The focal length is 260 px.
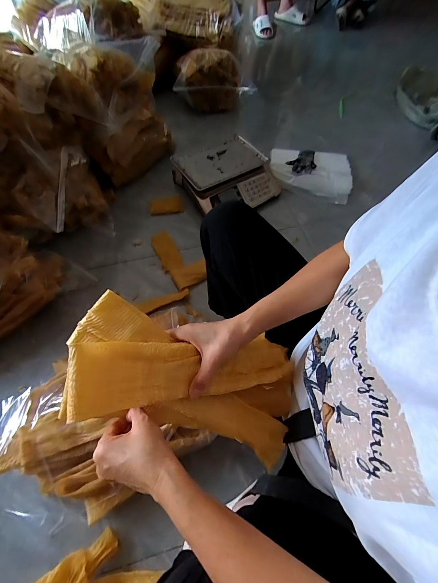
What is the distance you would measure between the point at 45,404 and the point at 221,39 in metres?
1.645

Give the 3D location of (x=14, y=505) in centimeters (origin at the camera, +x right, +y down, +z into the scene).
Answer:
(-45.5, 47.7, 58.6)

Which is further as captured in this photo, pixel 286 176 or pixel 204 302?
pixel 286 176

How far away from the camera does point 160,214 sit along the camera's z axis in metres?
1.024

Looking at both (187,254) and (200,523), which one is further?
(187,254)

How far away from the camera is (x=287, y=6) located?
165.4cm

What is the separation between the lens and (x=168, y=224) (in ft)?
3.313

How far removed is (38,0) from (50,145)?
49.26 inches

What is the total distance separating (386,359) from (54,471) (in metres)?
0.684

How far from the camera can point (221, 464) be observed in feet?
2.106

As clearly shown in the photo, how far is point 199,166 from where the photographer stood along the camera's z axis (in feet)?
3.263

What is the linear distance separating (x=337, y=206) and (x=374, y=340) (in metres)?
0.968

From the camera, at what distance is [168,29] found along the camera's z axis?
1366 mm

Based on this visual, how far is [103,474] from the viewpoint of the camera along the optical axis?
29.0 centimetres

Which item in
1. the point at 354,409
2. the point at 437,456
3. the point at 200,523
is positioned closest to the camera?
the point at 437,456

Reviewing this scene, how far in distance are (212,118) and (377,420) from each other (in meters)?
1.604

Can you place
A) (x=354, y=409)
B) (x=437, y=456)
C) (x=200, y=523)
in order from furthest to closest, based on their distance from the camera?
(x=200, y=523) → (x=354, y=409) → (x=437, y=456)

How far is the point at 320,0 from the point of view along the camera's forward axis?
5.430 feet

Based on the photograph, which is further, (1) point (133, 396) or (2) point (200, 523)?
(1) point (133, 396)

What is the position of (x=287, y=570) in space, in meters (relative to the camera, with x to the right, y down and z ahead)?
(0.059, 0.244, 0.230)

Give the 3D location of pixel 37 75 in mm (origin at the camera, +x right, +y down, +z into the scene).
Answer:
(-512, -609, 741)

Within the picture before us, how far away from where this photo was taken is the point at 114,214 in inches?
40.06

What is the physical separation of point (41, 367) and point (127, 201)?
673 mm
